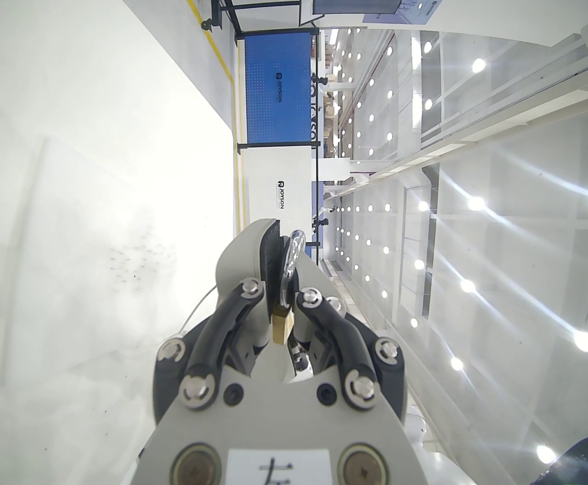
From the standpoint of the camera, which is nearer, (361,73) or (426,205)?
(426,205)

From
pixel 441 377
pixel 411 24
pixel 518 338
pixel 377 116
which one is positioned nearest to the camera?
pixel 411 24

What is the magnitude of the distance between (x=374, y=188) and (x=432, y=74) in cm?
328.9

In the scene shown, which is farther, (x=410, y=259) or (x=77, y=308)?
(x=410, y=259)

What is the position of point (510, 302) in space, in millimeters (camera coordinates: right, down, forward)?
(3869, 1041, 3528)

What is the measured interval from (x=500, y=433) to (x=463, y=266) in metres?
3.140

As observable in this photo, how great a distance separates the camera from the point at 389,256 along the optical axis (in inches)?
265.65

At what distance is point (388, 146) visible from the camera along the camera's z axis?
6.072 metres

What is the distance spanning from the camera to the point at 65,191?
186 mm

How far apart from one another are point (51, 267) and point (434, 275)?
242.90 inches

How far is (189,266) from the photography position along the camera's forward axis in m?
0.426

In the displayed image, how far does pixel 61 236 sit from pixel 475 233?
553.3 centimetres

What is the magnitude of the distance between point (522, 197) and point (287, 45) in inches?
167.36

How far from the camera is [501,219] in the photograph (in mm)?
3643

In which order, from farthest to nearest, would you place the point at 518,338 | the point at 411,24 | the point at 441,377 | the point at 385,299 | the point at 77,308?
the point at 385,299
the point at 441,377
the point at 518,338
the point at 411,24
the point at 77,308

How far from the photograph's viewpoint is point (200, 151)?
1.499 feet

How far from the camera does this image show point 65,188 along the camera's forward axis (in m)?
0.185

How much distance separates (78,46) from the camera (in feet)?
0.591

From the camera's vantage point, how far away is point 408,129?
524.7 centimetres

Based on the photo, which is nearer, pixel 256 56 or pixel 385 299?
pixel 256 56

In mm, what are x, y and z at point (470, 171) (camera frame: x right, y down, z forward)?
(3642, -1394, 4155)

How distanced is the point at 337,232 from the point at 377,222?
154.1cm

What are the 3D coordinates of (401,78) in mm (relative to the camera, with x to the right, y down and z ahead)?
(2867, -4058, 5215)
